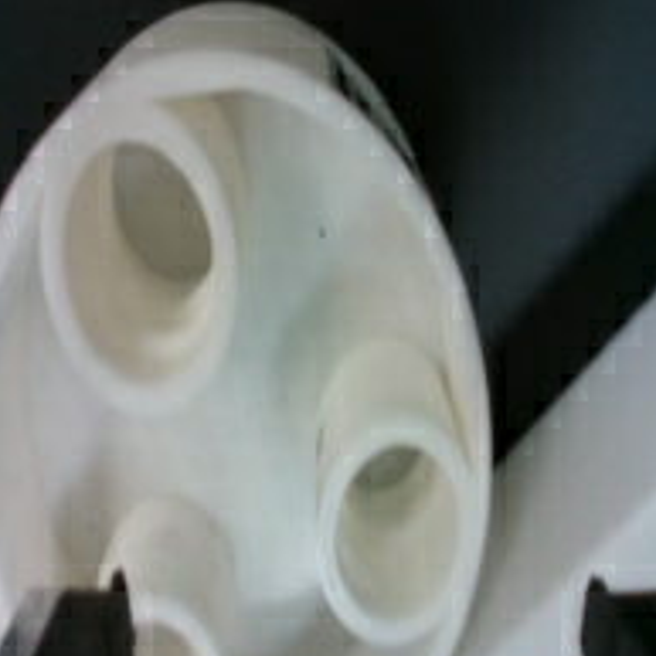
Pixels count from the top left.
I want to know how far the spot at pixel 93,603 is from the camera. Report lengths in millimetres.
Approximately 74 millimetres.
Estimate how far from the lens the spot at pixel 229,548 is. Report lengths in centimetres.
Approximately 13.4 centimetres.
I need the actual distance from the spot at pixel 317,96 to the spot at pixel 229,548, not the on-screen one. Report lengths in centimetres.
Approximately 7.6 centimetres.
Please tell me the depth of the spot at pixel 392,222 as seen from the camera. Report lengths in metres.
Approximately 0.106 metres.
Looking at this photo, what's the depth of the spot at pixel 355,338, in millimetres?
Approximately 115 millimetres.
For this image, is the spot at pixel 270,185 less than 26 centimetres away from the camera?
Yes.
